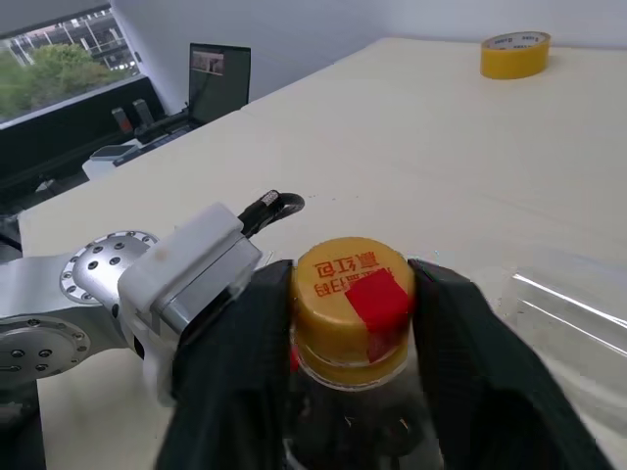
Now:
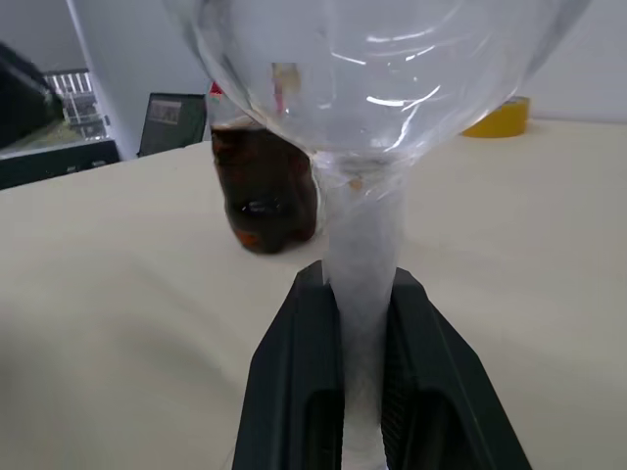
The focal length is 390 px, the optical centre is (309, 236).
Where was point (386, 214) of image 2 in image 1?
moved
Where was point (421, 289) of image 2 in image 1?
on the gripper
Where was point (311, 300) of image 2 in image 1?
on the gripper
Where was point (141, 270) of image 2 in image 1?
hidden
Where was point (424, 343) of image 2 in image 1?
on the gripper
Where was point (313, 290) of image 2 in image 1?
on the gripper
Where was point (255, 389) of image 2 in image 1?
on the gripper
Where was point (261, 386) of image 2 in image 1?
on the gripper
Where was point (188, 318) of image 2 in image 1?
hidden
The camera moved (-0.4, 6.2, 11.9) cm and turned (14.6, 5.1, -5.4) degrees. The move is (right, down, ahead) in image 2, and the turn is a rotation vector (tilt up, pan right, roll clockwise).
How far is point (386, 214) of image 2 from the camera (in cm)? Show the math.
In image 1: it moved, so can't triangulate
Estimated depth ≈ 6.5 cm
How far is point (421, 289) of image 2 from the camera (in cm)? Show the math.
In image 1: it moves with the camera, so can't triangulate
Estimated depth ≈ 7.6 cm
